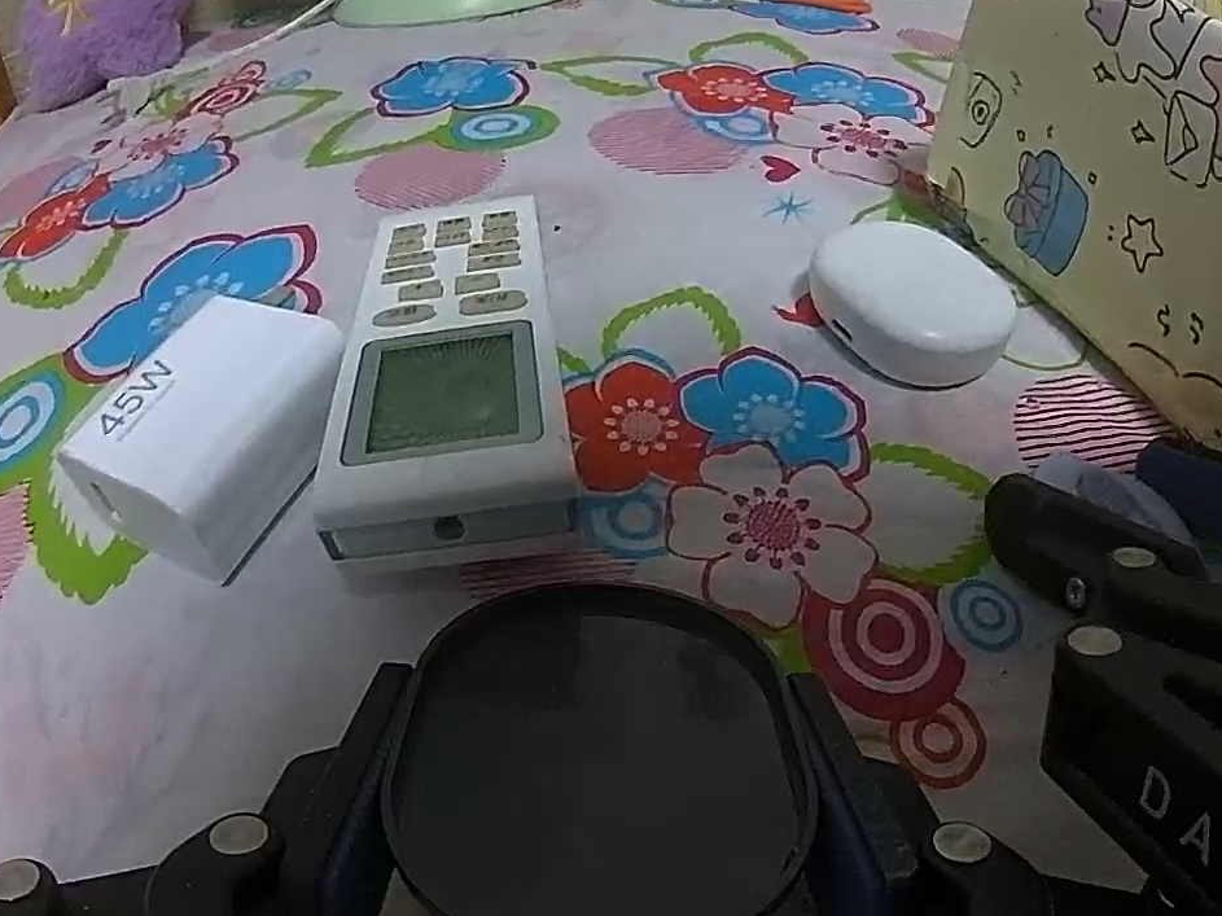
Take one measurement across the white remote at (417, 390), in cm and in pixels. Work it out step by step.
True span ≈ 4.3 cm
Edge pixels: (332, 403), (557, 369)
Apparent span = √((557 - 332)² + (403 - 369)²) = 228 px
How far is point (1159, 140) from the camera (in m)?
0.137
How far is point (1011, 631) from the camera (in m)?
0.133
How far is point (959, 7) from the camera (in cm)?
44.2
